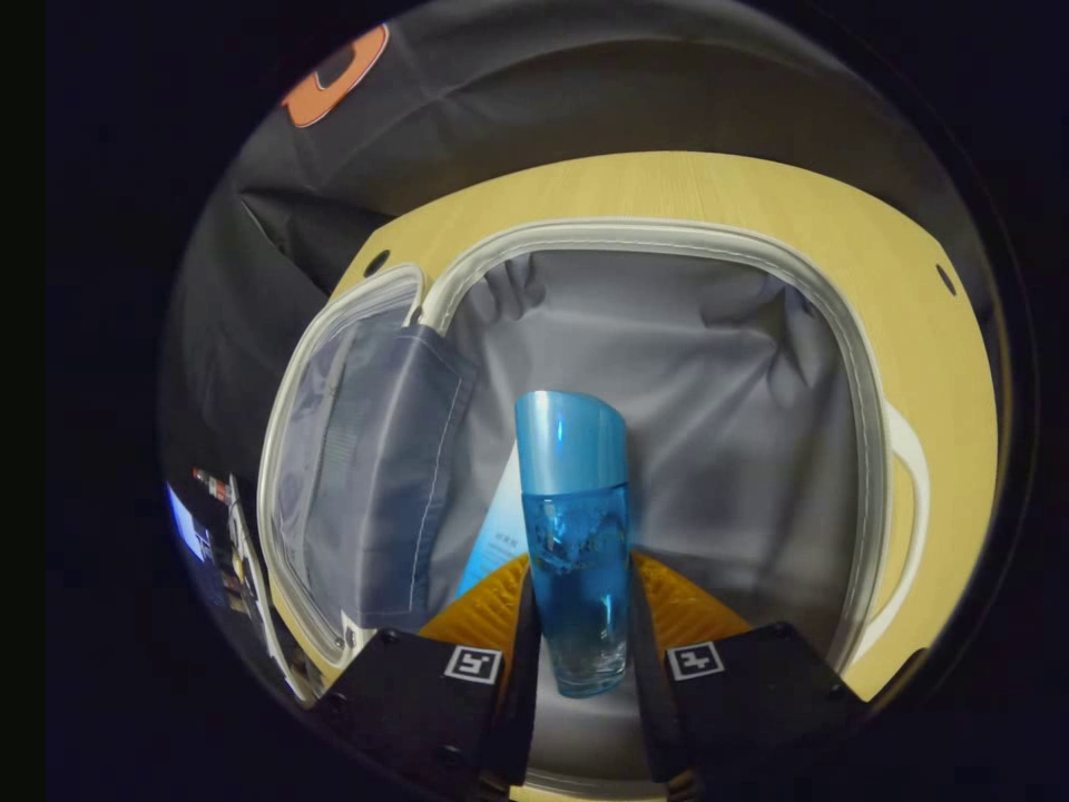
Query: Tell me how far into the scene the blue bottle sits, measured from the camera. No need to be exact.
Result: 114 mm
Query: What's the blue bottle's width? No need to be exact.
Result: 36 mm
